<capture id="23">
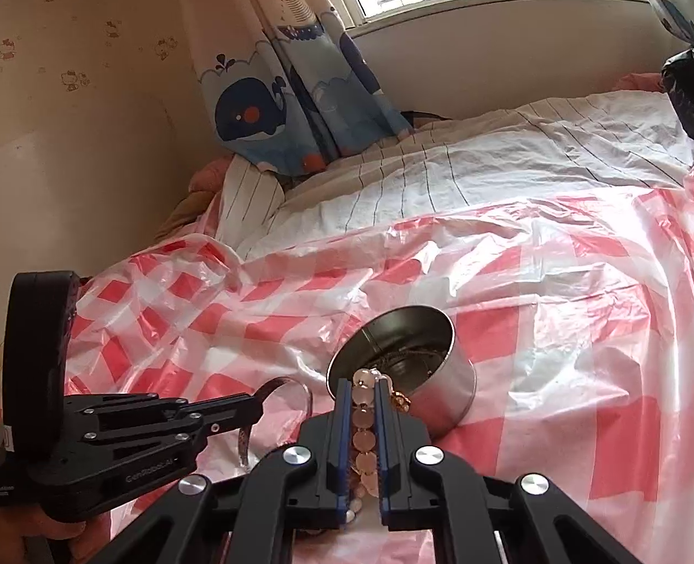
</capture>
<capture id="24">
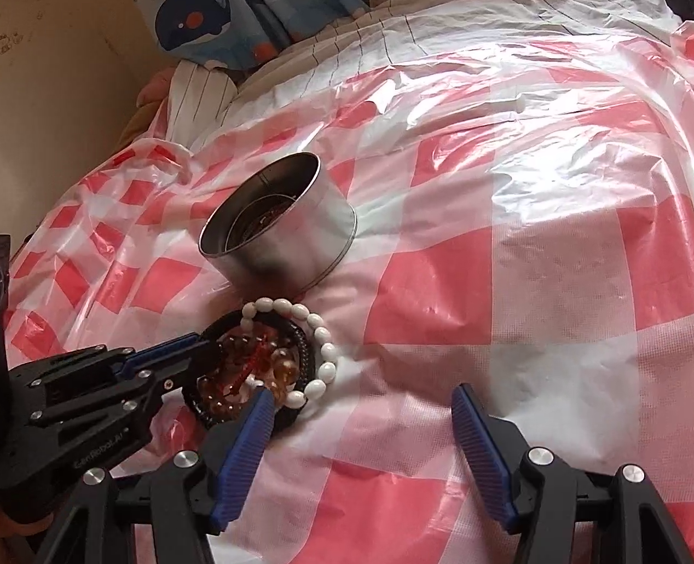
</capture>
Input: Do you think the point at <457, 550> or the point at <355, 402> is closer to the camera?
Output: point at <457, 550>
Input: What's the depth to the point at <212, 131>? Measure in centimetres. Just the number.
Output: 65.6
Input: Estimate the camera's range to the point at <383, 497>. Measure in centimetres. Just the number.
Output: 10.4
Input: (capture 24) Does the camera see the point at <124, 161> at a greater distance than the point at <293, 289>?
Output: Yep.
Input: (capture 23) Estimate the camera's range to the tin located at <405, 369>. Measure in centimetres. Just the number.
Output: 26.5
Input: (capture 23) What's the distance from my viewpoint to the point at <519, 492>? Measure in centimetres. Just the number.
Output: 5.6
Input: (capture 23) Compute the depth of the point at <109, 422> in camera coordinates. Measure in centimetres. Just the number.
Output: 15.3
